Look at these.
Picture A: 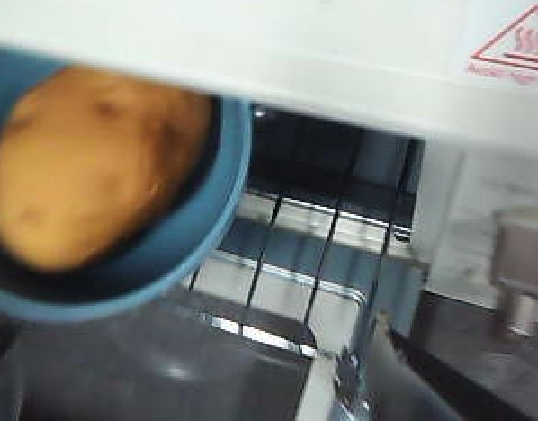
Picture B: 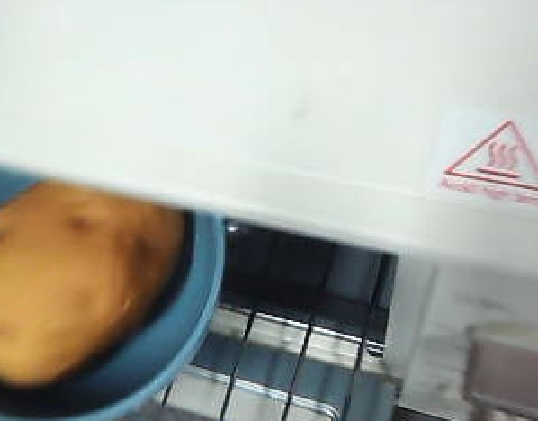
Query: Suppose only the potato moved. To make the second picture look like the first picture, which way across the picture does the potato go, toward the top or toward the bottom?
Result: toward the top
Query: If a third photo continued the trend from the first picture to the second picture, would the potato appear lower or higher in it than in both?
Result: lower
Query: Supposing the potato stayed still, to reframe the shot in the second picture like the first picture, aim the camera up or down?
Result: down
